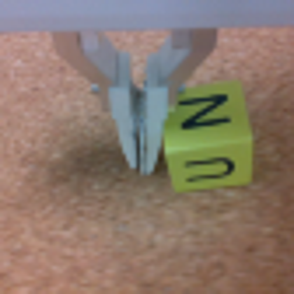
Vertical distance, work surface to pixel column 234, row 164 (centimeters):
1.8
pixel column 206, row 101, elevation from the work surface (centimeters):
3.7
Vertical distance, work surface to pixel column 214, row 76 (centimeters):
0.0
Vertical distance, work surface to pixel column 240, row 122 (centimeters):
3.7
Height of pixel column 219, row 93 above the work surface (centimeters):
3.7
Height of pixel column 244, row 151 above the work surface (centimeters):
2.9
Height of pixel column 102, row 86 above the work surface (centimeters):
2.0
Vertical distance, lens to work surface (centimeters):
15.4
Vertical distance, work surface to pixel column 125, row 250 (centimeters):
0.0
